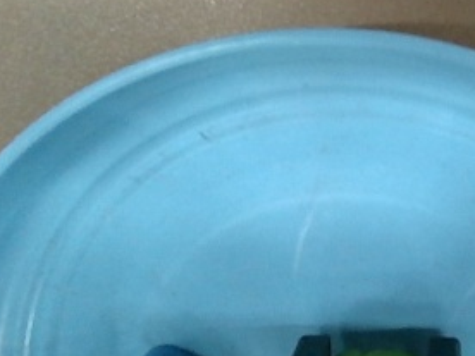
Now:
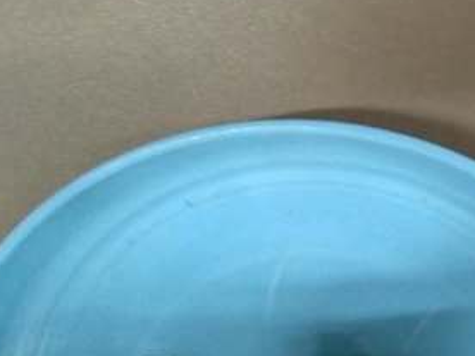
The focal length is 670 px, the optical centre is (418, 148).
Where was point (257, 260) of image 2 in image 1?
[283, 205]
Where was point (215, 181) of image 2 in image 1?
[235, 109]
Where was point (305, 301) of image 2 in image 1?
[339, 255]
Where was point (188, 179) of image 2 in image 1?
[202, 106]
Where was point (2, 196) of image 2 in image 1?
out of view
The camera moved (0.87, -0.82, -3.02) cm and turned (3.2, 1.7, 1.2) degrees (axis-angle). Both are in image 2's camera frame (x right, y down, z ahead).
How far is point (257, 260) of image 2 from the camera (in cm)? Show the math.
Same point in image 1: (283, 205)
Lens distortion: small
Corrected for the turn = (283, 205) rotated by (-3.2, -1.7, -1.2) degrees = (263, 246)
Shift in y = 246 - 260 = -14 px
Pixels from centre = 246 - 148 = 98 px
Depth = (focal length · move down - pixels from centre · move ahead) / shift = (670 · (-0.82) - 98 · (-3.02)) / (-14) = (-549.4 - (-295.96)) / (-14) = -253.44 / (-14) = 18.1 cm
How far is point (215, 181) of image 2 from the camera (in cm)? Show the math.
Same point in image 1: (235, 109)
Lens distortion: small
Corrected for the turn = (235, 109) rotated by (-3.2, -1.7, -1.2) degrees = (213, 150)
Shift in y = 150 - 181 = -31 px
Pixels from centre = 150 - 148 = 2 px
Depth = (focal length · move down - pixels from centre · move ahead) / shift = (670 · (-0.82) - 2 · (-3.02)) / (-31) = (-549.4 - (-6.04)) / (-31) = -543.36 / (-31) = 17.5 cm
